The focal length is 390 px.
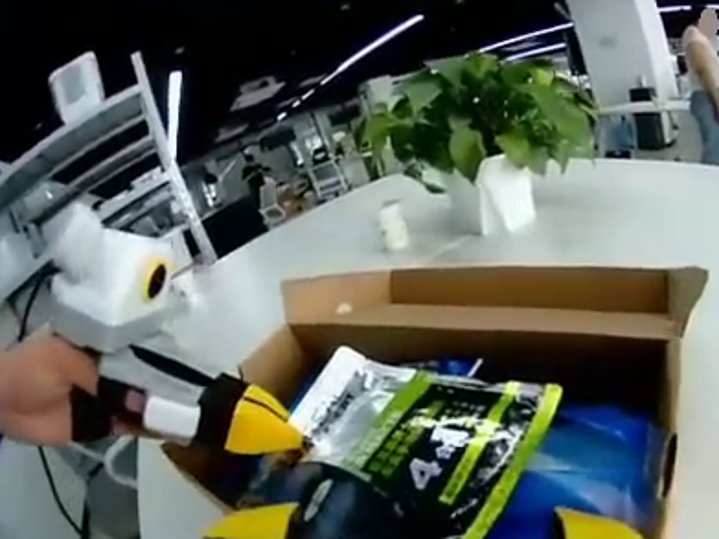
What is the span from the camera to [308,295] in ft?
1.153

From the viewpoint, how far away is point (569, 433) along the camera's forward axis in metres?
0.148

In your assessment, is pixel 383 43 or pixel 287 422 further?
pixel 383 43

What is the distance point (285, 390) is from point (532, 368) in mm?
203

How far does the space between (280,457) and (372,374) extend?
77mm

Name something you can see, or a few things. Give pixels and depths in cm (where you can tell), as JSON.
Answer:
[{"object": "plant", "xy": [490, 135], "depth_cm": 49.9}, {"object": "pouch", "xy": [434, 466], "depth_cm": 15.0}, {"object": "box", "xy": [479, 304]}, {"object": "cup", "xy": [394, 227], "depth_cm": 68.5}]

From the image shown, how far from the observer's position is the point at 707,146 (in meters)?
1.674

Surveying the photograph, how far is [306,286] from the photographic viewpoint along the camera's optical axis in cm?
35.4

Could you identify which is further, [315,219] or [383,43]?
[383,43]

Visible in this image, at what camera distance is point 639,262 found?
1.194 ft

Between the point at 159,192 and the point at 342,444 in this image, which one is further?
the point at 159,192

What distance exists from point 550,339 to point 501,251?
1.219 ft

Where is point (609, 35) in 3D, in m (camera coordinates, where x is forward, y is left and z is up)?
(3.710, -3.089, 3.356)

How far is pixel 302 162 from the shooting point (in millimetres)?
5899

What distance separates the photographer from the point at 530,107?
482 mm

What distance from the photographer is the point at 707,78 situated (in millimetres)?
1442

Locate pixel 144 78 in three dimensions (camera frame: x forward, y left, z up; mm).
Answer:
(1657, 1173, 1052)

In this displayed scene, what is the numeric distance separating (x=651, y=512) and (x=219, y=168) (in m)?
6.349
